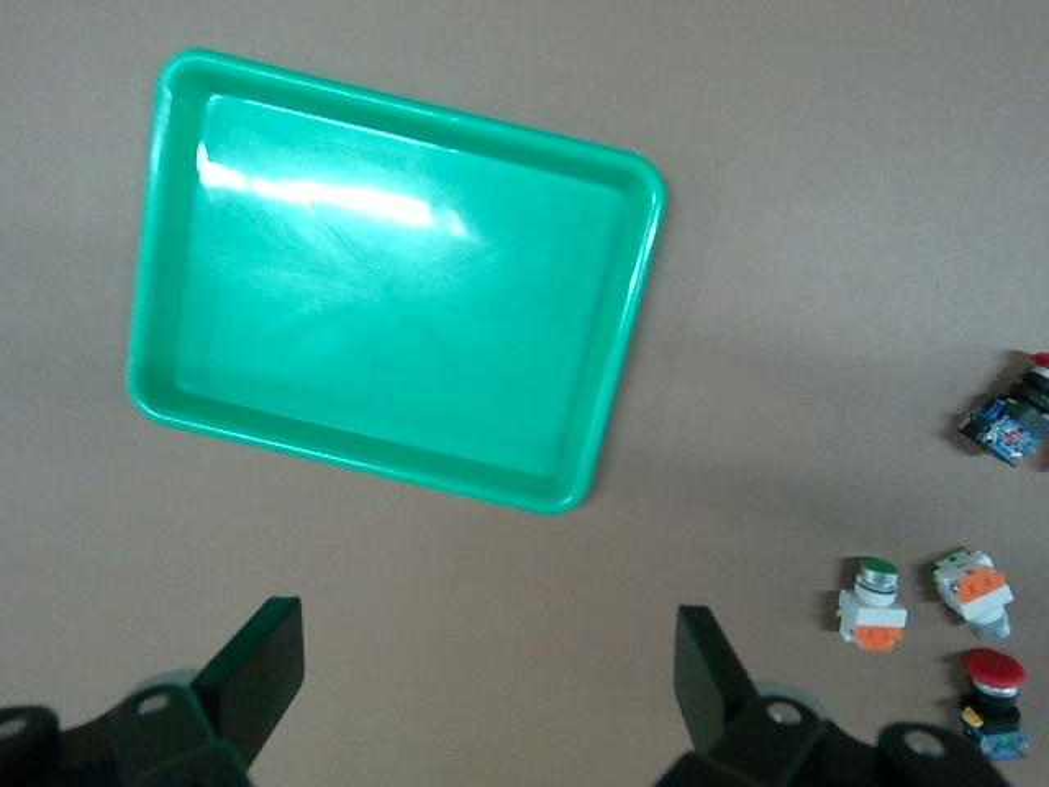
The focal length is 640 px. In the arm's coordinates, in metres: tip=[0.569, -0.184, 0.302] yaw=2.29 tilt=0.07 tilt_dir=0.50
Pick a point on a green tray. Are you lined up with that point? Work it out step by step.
Green tray: at (390, 286)
Where the gripper would land: (522, 419)
Error right in the image: about -0.092 m
Error up in the image: about 0.099 m
Image right, in the arm's axes = (cos(yaw), sin(yaw)) = (cos(2.29), sin(2.29)) = (-0.659, 0.752)
Image up, in the arm's axes = (-sin(yaw), cos(yaw)) = (-0.752, -0.659)
Move = error right * image right + error up * image up = -0.092 * (-0.659, 0.752) + 0.099 * (-0.752, -0.659) = (-0.014, -0.134) m
Target = tip + move = (0.569, -0.184) + (-0.014, -0.134) = (0.555, -0.318) m
Distance to move = sqrt((-0.014)^2 + (-0.134)^2) = 0.135 m
Lined up (within 0.02 m)? 0.135 >= 0.02, so no
